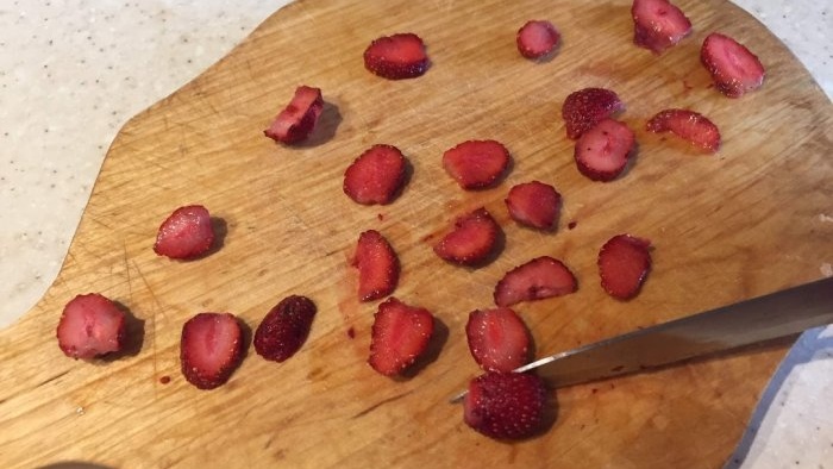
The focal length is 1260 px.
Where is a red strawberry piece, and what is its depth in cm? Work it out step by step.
Position in the image: (506, 405)
Edge pixels: (463, 405), (545, 405)
Span in pixels = 545 - 463 = 82 px
Actual span ~ 2.5 cm
Distance from the camera = focal length * actual span / span in pixels = 1260 * 2.5 / 82 = 38.4 cm
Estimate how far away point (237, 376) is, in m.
0.411
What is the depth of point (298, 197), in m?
0.448
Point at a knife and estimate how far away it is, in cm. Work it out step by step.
Position in the image: (690, 338)
Edge pixels: (451, 399), (830, 299)
Span in pixels = sqrt((830 - 451)**2 + (399 - 299)**2) = 392 px
Actual span ~ 12.3 cm
Distance from the camera = focal length * actual span / span in pixels = 1260 * 12.3 / 392 = 39.5 cm
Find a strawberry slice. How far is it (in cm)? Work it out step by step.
Position in the image: (534, 282)
Edge pixels: (494, 293), (571, 273)
Span in pixels = sqrt((571 - 494)**2 + (293 - 273)**2) = 80 px
Actual span ~ 2.7 cm
Distance from the camera = focal length * actual span / span in pixels = 1260 * 2.7 / 80 = 42.5 cm
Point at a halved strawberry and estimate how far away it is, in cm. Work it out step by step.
Position in the image: (687, 127)
Edge pixels: (652, 117), (719, 138)
Span in pixels = sqrt((719 - 652)**2 + (138 - 117)**2) = 70 px
Actual span ~ 2.5 cm
Distance from the camera = focal length * actual span / span in pixels = 1260 * 2.5 / 70 = 45.0 cm
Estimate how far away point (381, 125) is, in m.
0.465
